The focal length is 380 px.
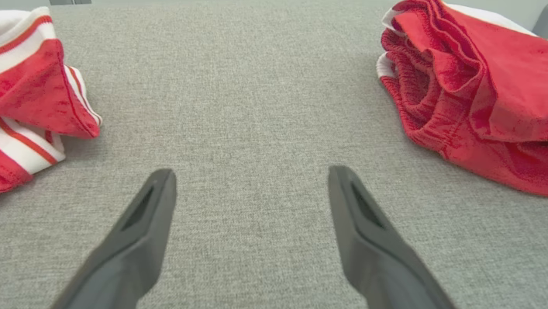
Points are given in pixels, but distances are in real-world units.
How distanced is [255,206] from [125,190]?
0.067 metres

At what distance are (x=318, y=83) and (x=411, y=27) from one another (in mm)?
71

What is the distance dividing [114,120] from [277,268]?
13.5 centimetres

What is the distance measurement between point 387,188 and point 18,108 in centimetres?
19.4

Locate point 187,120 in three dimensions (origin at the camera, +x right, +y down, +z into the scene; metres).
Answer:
(-0.053, -0.021, 0.236)

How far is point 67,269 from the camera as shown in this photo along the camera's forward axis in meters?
0.160

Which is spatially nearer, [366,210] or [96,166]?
[366,210]

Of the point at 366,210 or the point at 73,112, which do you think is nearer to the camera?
the point at 366,210

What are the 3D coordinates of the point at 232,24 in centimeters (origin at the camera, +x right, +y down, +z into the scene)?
(-3.8, -12.0, 35.1)

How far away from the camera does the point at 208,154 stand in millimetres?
217

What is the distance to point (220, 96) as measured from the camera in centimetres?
25.7

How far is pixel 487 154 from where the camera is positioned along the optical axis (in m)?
0.215

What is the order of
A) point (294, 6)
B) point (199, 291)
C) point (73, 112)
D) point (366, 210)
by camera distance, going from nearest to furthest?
point (366, 210)
point (199, 291)
point (73, 112)
point (294, 6)

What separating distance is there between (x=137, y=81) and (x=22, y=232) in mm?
128

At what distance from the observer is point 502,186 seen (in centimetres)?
22.3

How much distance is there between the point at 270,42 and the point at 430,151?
0.159m

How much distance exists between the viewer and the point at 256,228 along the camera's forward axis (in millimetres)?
186

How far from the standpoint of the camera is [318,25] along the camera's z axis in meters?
0.360

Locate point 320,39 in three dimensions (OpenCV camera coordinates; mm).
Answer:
(40, -98, 334)

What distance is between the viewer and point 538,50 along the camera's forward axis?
11.33 inches

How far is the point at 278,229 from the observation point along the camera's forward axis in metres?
0.187

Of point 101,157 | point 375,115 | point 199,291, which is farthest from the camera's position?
point 375,115

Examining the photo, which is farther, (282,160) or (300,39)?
(300,39)
